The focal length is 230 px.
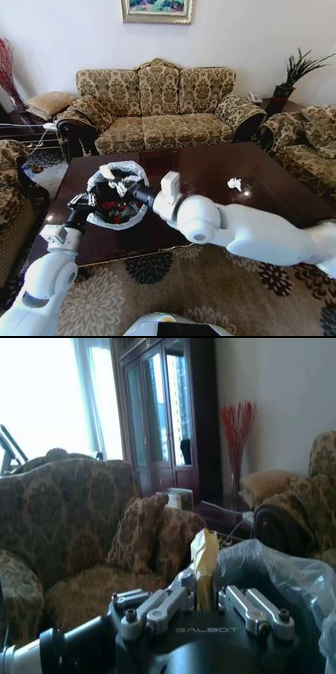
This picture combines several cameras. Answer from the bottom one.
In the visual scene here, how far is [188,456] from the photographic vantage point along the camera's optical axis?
2715 mm

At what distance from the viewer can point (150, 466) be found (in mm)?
3415

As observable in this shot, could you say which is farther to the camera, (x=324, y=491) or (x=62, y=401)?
(x=62, y=401)

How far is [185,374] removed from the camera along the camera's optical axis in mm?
2552

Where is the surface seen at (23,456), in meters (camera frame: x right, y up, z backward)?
(-1.348, 0.346, -2.248)

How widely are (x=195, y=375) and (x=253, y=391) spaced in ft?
2.10

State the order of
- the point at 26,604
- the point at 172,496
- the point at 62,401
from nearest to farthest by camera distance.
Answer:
the point at 26,604 → the point at 172,496 → the point at 62,401

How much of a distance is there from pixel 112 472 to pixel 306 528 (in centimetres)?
135.5

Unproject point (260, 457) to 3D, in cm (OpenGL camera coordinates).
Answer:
(99.8, 39.3, -237.1)

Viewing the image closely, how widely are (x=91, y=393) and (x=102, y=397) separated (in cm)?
17.0

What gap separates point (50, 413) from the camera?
3466 mm

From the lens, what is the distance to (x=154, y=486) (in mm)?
3382

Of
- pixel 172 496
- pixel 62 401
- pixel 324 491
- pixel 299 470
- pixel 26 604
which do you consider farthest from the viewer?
pixel 62 401

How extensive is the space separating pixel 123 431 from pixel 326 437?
2.94 m

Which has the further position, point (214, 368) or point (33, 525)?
point (214, 368)

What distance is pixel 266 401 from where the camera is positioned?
7.349ft

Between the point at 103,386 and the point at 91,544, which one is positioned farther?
the point at 103,386

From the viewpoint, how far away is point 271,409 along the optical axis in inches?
87.01

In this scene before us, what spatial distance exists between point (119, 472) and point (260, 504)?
3.451ft

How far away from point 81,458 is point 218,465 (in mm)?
1696

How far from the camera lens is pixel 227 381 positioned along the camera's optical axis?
2600 mm

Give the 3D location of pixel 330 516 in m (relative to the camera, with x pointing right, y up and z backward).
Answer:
(0.987, -0.049, -1.291)

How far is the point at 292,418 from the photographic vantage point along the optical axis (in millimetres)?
2056
